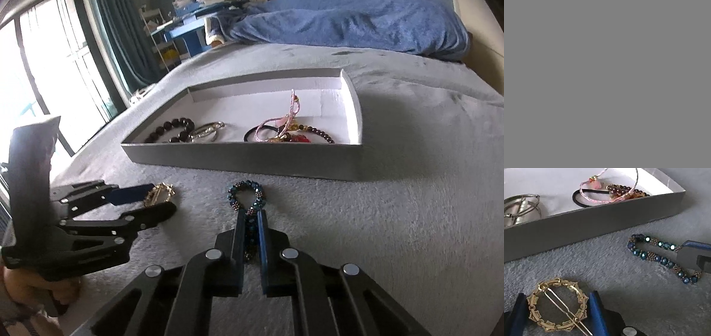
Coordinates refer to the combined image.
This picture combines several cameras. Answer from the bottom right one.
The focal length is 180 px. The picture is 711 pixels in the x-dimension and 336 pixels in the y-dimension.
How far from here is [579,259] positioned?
0.469 ft

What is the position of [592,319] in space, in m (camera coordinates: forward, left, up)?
(0.105, 0.007, -0.041)

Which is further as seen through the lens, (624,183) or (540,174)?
(624,183)

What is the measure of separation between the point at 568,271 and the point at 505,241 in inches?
2.01

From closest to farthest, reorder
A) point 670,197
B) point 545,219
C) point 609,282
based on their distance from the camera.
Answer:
point 545,219 < point 609,282 < point 670,197

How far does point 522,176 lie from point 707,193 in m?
0.338

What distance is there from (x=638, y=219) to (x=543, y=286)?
0.366ft

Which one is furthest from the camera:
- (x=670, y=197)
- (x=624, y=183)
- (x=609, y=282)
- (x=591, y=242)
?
(x=624, y=183)

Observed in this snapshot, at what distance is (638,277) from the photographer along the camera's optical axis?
0.471 ft

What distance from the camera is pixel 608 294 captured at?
0.418 ft

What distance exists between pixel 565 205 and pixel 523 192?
5.7 cm

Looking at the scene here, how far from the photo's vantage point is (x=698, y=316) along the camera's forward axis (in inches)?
5.11

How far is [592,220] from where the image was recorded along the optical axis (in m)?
0.142

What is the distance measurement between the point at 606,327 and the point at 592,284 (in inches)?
1.94

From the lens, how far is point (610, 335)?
0.261ft

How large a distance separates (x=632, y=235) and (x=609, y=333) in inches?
4.28

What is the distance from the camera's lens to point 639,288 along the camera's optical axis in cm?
13.6

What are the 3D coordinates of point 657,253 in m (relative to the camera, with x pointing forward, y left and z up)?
(0.169, -0.048, -0.001)

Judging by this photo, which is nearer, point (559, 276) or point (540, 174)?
point (559, 276)

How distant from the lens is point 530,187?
19.9cm

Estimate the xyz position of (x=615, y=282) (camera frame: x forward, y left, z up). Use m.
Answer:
(0.135, -0.006, -0.023)

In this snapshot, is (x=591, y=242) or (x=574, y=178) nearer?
(x=591, y=242)

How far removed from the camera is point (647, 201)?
0.537ft
